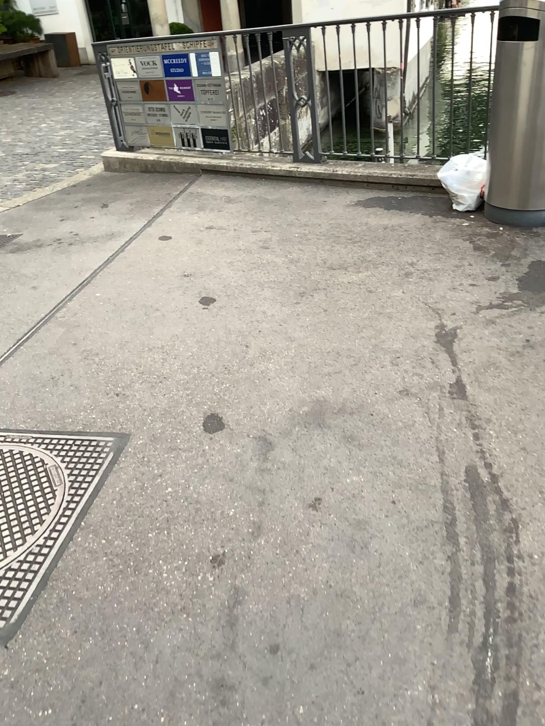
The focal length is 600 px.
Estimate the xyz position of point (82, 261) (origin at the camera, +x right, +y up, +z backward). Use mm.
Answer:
(-1223, 640, -3859)

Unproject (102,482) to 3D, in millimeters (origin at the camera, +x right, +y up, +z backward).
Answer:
(-571, -404, -2012)

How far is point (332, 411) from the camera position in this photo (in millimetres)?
2227

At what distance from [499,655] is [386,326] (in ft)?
5.22

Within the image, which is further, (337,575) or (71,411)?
(71,411)

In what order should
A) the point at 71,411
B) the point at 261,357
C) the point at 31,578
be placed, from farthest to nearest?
the point at 261,357, the point at 71,411, the point at 31,578

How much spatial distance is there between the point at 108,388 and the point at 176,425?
0.43 m

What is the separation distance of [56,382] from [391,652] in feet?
5.82

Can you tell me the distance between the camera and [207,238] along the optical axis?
3.98m

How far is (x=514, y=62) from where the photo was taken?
3.22m

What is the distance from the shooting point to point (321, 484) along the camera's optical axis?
1902 millimetres

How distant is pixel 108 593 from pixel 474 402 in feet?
4.53

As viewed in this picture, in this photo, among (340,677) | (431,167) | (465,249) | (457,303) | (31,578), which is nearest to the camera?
(340,677)

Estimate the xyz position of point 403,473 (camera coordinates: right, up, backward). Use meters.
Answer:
(0.41, -0.36, -1.91)

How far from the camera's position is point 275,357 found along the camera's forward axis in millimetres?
2590

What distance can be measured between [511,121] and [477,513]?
2.47 m

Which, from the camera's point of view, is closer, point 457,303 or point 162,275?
point 457,303

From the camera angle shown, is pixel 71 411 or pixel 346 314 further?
pixel 346 314

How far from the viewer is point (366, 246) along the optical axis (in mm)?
3578

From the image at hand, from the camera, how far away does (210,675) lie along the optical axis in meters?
1.40

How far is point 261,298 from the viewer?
3.11 m

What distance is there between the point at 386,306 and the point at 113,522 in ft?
5.42

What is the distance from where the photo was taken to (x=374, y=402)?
2246mm
